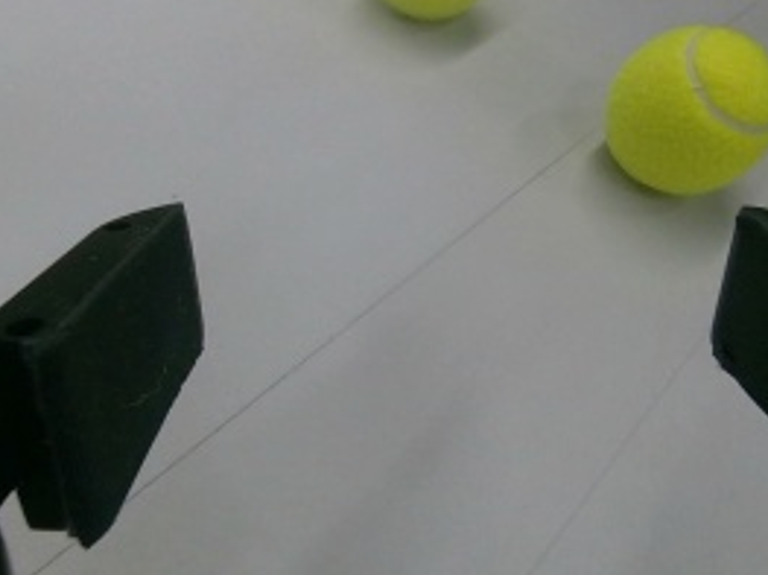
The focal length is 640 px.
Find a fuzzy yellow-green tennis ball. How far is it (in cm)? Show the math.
Position in the image: (693, 106)
Opposite edges: (696, 27), (696, 194)
Span in the image = 194 - 27 = 167 px
Actual span ≈ 6.3 cm
Distance = focal length * actual span / span in the image = 640 * 6.3 / 167 = 24.1 cm
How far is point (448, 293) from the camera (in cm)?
22.8
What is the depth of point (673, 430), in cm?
21.1
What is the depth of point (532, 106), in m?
0.30
